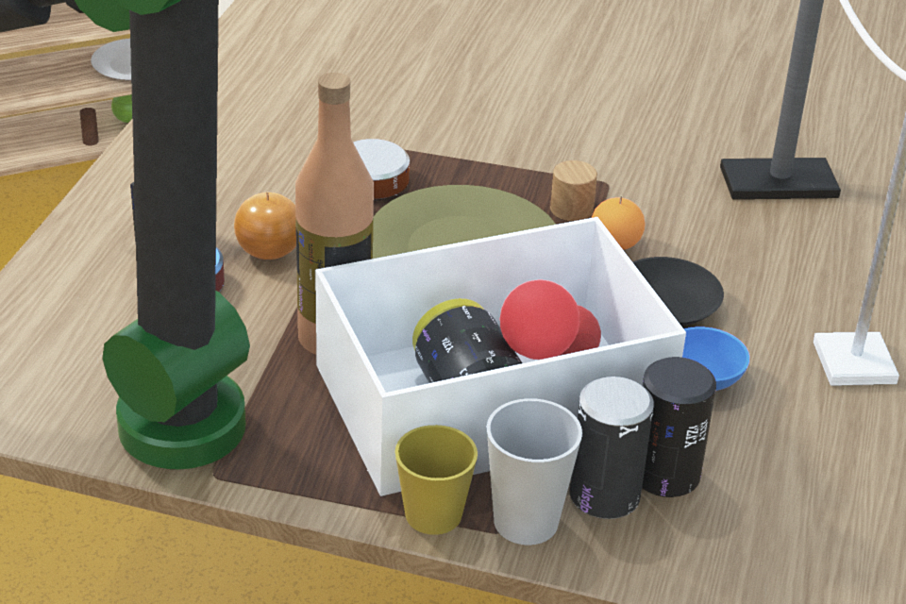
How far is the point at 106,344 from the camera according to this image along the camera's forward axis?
1.57 meters

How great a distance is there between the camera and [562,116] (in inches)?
84.72

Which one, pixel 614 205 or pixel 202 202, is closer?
pixel 202 202

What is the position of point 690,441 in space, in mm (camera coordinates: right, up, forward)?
(216, -126, 1566)

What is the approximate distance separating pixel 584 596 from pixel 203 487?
367mm

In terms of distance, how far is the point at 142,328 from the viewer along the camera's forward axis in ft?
5.09

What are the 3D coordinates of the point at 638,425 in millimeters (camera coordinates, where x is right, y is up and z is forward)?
(163, -108, 1516)

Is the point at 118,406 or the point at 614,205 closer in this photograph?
the point at 118,406

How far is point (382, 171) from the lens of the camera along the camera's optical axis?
1.97m

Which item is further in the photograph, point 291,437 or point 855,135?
point 855,135

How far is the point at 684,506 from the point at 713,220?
481 millimetres

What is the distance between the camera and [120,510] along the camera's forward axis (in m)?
2.83

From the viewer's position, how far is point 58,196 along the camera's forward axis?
3.55m

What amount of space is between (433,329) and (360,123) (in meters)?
0.52

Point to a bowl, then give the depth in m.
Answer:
(682, 287), 1.866 m

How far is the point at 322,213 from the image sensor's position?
1647mm

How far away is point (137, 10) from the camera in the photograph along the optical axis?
1.32 meters

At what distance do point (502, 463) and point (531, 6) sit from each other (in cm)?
104.9
